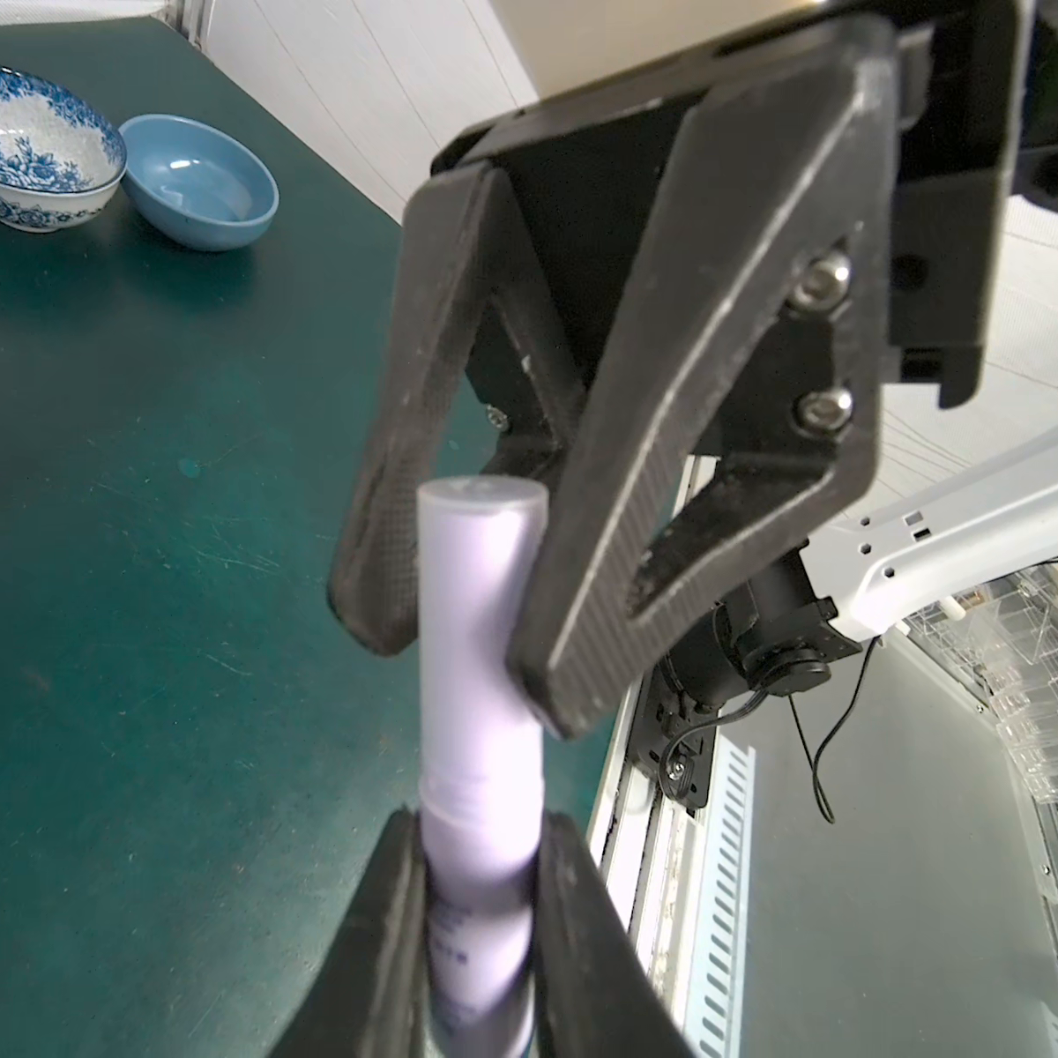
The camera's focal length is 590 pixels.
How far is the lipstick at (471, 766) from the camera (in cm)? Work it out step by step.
Actual size ≈ 1.6 cm
Endpoints: (420, 766), (543, 766)
Apparent size = 543 - 420 = 123 px
Depth = focal length * actual size / apparent size = 590 * 1.6 / 123 = 7.7 cm
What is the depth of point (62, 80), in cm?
48.5
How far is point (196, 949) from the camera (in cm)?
26.1
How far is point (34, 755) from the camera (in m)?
0.27
